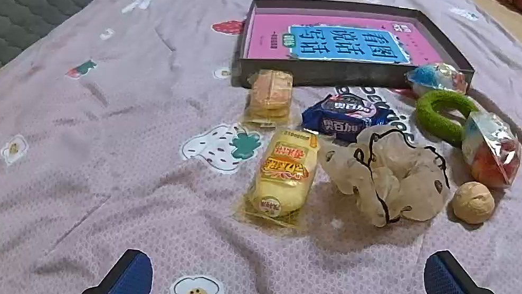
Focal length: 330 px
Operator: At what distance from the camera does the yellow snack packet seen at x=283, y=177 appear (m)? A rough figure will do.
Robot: 0.23 m
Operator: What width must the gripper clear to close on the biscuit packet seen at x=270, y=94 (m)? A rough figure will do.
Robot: 0.04 m
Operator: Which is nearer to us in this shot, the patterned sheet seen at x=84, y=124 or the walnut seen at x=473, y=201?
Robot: The walnut
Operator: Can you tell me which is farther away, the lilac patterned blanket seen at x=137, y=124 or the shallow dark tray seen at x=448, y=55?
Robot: The shallow dark tray
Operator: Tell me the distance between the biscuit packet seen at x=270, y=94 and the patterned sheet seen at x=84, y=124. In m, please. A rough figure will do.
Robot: 0.20 m
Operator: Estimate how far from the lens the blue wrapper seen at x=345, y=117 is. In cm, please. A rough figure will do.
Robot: 29 cm
